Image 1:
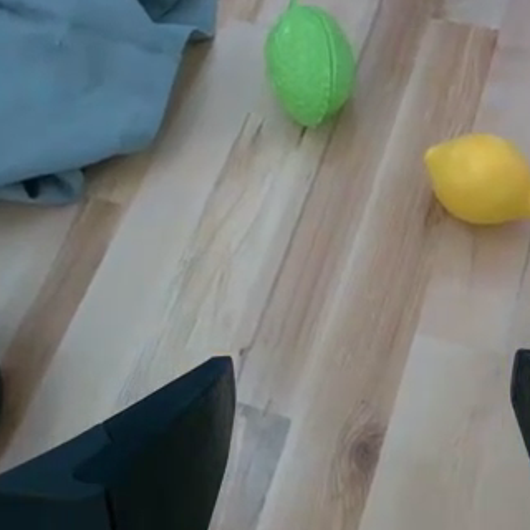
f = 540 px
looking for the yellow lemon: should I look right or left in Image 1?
Right.
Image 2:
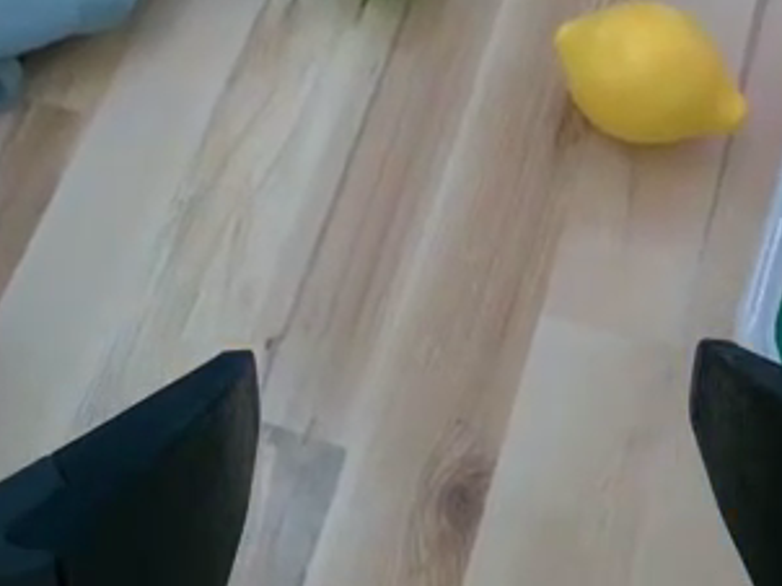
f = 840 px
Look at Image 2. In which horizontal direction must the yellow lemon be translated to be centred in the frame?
Left.
